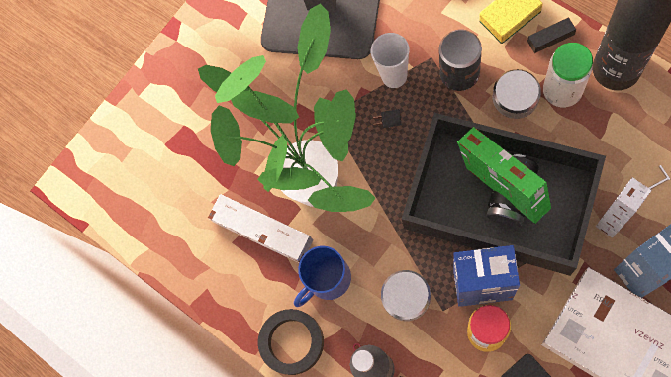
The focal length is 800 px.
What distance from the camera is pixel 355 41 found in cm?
153.3

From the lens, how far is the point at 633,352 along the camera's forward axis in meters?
1.27

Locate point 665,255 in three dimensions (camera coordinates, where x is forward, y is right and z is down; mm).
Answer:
(1178, 492, 100)

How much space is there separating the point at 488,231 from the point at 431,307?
16.8cm

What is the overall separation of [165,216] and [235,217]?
0.487ft

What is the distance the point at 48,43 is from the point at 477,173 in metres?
1.57

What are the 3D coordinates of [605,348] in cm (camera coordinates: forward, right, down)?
(128.3, 43.8, 26.0)

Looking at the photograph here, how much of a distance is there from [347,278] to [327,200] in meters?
0.23

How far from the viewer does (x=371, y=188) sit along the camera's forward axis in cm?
145.9

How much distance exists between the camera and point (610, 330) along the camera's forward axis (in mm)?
1289

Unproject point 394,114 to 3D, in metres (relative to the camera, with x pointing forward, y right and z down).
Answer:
(1.473, 0.108, -0.137)

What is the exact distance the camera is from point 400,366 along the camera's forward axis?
1366 mm

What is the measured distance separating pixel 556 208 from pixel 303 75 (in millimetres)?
535

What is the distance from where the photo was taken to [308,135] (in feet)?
4.94

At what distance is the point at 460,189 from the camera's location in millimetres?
1432

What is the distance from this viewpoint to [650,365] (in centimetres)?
126.6

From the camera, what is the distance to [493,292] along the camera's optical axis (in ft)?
4.12
